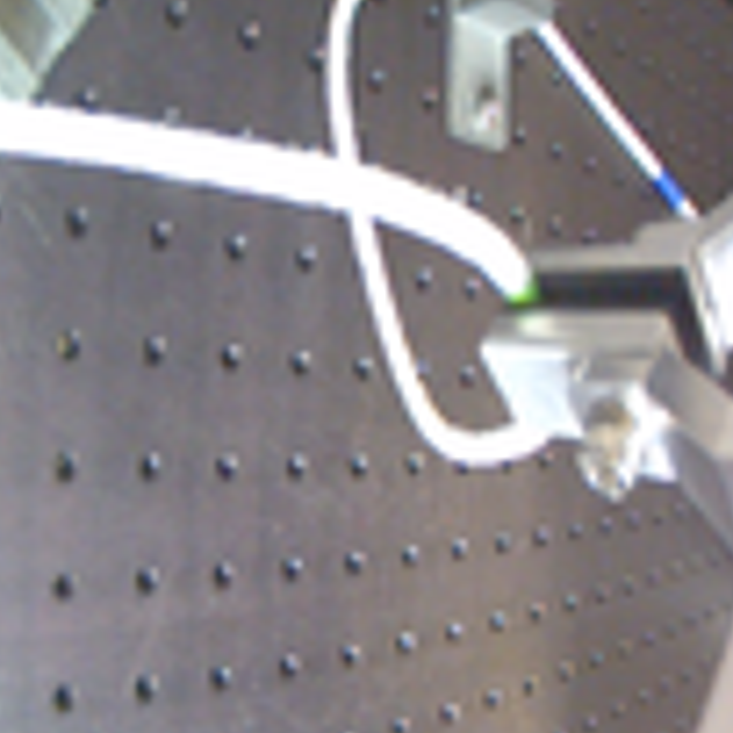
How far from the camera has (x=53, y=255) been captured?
187mm

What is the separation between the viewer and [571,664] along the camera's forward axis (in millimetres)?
323

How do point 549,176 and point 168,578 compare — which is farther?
point 549,176

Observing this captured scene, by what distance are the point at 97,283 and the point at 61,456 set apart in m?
0.036

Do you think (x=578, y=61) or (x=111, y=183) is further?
(x=578, y=61)

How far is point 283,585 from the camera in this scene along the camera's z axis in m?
0.232

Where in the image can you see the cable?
[355, 183]

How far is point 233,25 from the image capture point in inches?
8.48

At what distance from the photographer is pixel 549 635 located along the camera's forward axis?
31.3 centimetres

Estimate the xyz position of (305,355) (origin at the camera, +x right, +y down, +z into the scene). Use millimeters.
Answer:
(-19, -3, 237)

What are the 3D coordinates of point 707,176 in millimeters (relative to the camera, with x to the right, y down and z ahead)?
(193, -80, 393)

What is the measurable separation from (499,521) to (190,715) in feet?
0.442

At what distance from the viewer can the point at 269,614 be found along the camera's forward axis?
0.750 feet

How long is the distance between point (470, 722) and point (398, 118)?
17.5cm

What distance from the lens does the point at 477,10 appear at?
0.268 m

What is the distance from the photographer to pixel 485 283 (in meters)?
0.285

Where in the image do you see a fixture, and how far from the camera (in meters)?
[499, 39], 0.282 meters

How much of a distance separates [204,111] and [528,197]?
142 millimetres

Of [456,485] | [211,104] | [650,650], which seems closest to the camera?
[211,104]
